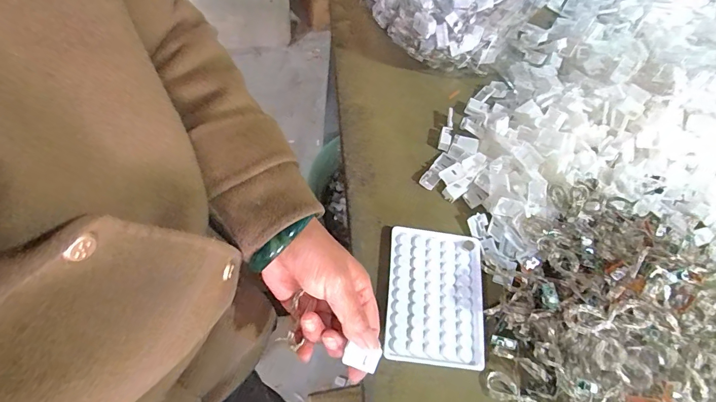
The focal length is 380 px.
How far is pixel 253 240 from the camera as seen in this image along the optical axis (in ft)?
0.938

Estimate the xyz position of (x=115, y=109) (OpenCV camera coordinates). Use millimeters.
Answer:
(-138, -52, 218)

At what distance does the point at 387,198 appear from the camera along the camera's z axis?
427 mm

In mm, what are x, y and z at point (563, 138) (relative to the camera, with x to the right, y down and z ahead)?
(213, -65, 397)

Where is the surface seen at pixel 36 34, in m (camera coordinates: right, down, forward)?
(-0.151, -0.078, 0.179)

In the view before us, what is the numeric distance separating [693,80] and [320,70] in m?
1.229

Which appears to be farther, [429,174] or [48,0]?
[429,174]

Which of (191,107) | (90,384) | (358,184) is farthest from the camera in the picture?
(358,184)

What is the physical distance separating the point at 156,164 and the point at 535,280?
1.139 feet

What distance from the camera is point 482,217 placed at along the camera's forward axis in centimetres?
41.3

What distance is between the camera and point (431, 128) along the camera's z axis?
0.476m

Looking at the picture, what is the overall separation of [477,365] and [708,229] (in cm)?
32.6

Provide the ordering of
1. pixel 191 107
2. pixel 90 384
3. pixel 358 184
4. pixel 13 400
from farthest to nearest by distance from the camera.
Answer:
pixel 358 184 → pixel 191 107 → pixel 90 384 → pixel 13 400

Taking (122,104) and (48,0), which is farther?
(122,104)

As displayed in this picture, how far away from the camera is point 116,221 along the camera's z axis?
205 millimetres

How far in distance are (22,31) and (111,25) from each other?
38mm

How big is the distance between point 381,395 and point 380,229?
0.158 meters

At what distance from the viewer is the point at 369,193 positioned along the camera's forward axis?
427 mm

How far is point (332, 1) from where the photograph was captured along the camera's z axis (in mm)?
553

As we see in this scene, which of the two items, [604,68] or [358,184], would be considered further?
[604,68]

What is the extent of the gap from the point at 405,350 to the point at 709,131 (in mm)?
424

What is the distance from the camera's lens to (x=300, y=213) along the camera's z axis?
287mm

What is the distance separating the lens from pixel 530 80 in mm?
491
